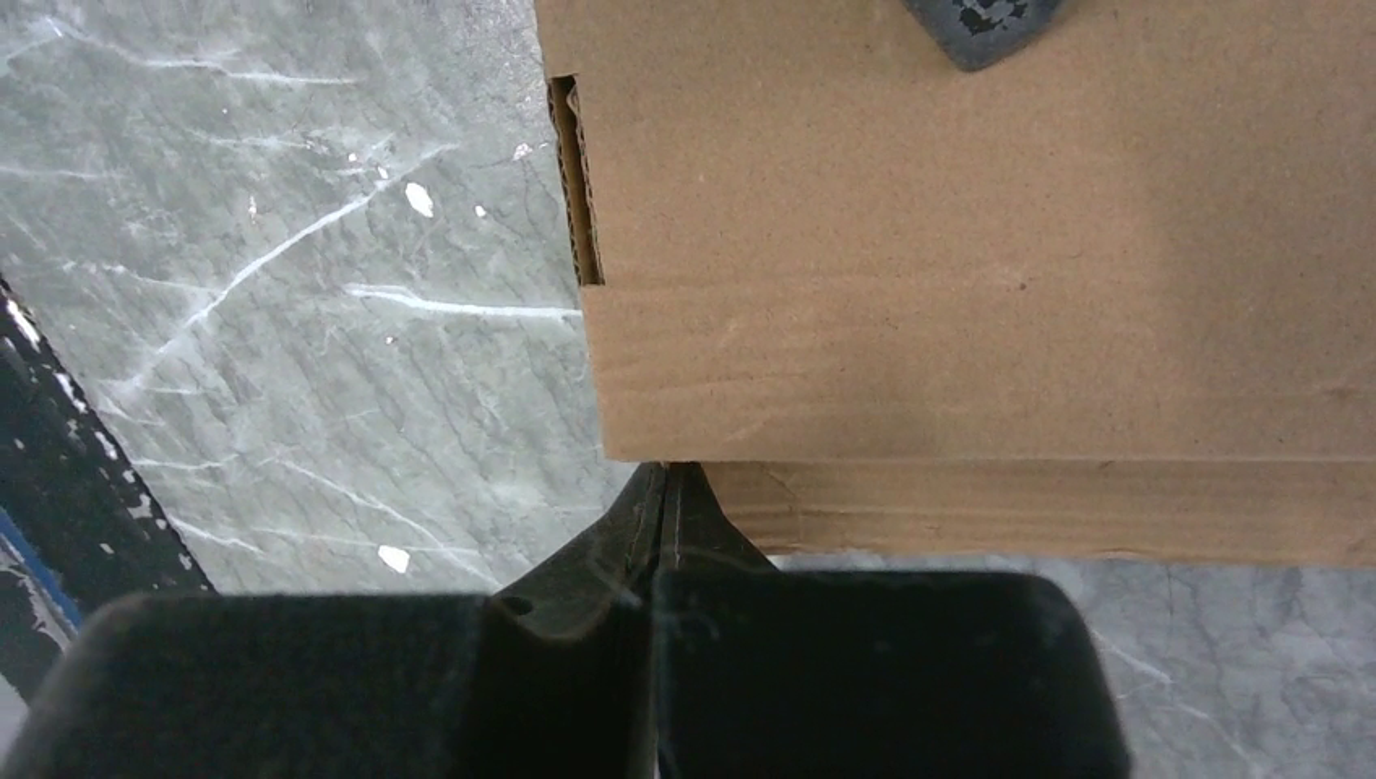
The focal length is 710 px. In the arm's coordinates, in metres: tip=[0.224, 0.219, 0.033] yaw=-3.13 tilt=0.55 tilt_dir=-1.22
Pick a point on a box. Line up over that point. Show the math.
Box: at (963, 284)
Spot straight below the gripper: (698, 428)
Error right in the image ≈ 0.050 m
Error up in the image ≈ 0.048 m
Image right, in the arm's axes = (cos(yaw), sin(yaw)) = (cos(-3.13), sin(-3.13)) = (-1.000, -0.012)
Image up, in the arm's axes = (-sin(yaw), cos(yaw)) = (0.012, -1.000)
Move = error right × image right + error up × image up = 0.050 × (-1.000, -0.012) + 0.048 × (0.012, -1.000) = (-0.049, -0.049) m
Target = tip + move = (0.224, 0.219) + (-0.049, -0.049) = (0.175, 0.170) m
Distance to move = √((-0.049)² + (-0.049)²) = 0.069 m
Already lined up (within 0.02 m)? 0.069 ≥ 0.02, so no
